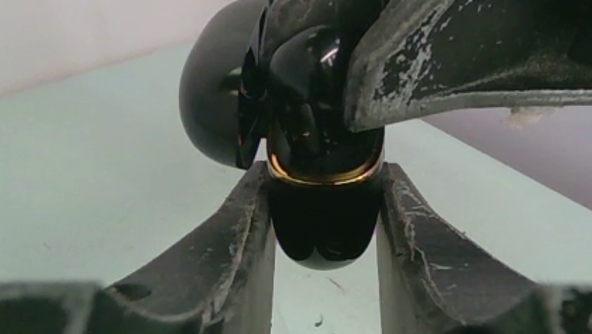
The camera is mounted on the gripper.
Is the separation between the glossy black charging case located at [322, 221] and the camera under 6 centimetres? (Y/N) N
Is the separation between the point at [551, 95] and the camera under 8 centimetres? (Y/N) N
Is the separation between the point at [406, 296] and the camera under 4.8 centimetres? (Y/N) N
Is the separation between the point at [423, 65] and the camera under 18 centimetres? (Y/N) Y
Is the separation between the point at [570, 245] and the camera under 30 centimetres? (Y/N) N
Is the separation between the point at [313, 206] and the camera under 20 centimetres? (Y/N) Y
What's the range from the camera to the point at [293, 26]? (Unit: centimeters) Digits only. 10.4
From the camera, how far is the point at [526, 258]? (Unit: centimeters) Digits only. 61.6
